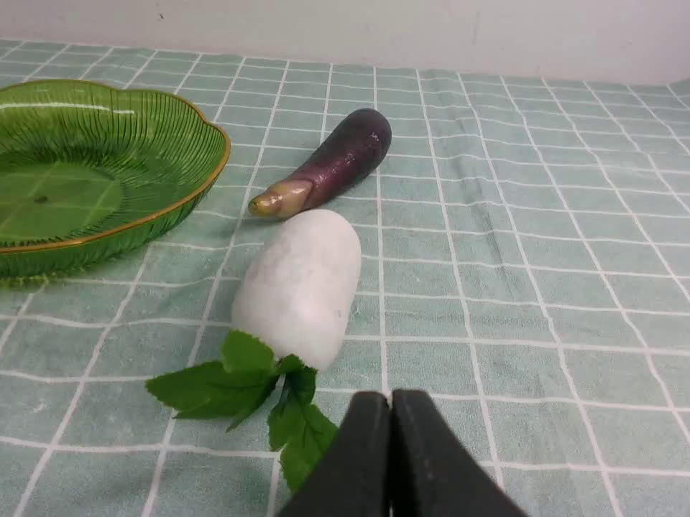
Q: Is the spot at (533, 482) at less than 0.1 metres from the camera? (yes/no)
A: No
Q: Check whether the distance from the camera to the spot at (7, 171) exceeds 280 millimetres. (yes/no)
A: Yes
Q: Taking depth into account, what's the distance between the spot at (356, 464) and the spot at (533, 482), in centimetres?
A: ~22.9 centimetres
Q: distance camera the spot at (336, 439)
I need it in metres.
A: ~0.095 metres
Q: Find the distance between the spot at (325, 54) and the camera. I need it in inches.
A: ~29.6 inches
